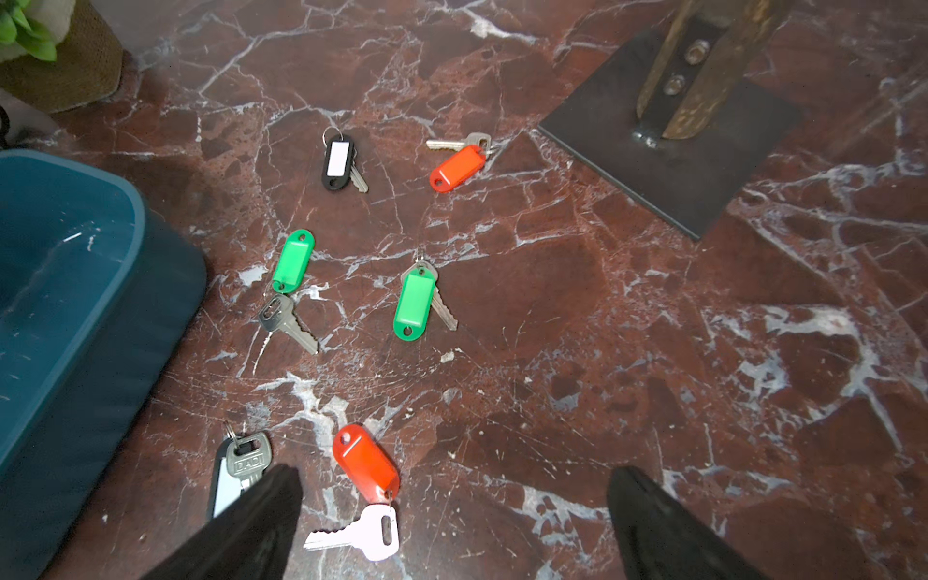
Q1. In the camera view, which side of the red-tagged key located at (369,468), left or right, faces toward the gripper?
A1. right

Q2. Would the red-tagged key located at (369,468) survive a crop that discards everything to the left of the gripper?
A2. no

